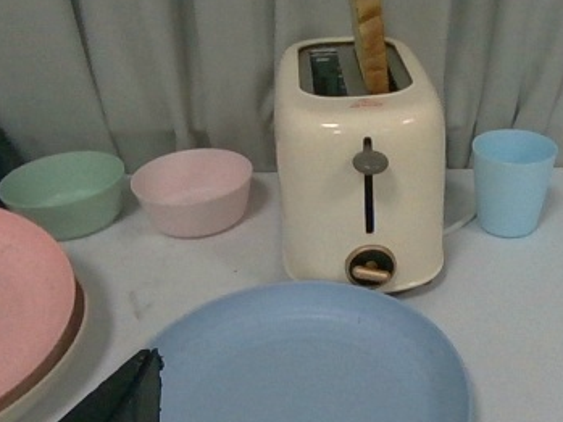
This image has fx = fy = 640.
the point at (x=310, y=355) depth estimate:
18.4 inches
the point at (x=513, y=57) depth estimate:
24.3 inches
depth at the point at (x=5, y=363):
19.3 inches
